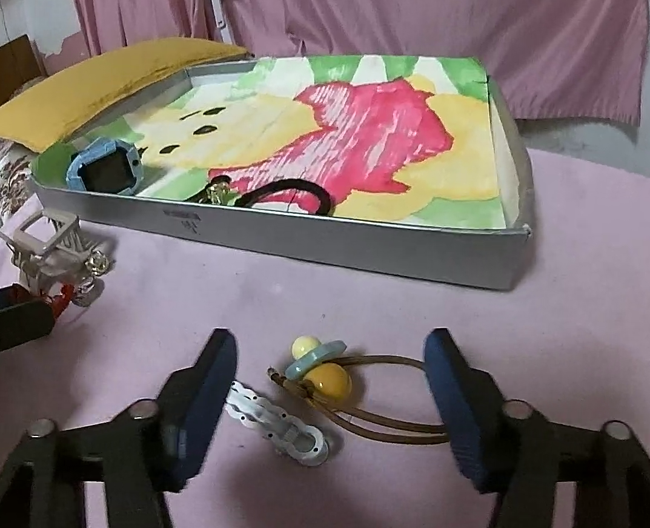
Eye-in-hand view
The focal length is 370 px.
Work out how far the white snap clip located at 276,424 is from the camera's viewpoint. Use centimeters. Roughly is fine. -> About 12 centimeters.
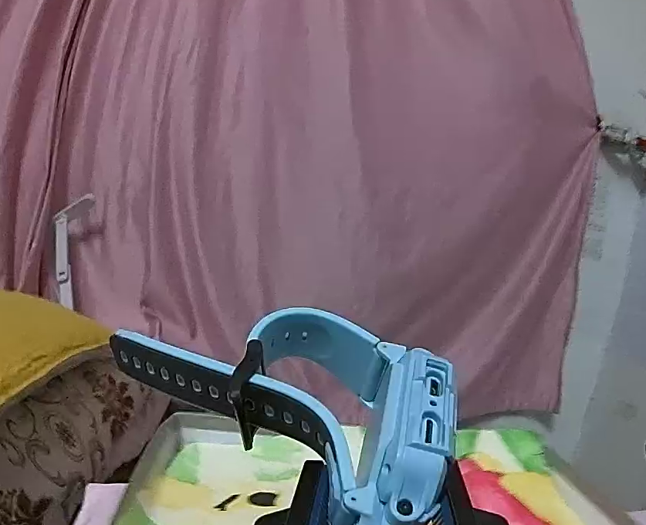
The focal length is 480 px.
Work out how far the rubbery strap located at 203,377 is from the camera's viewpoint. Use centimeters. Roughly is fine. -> About 13 centimeters.
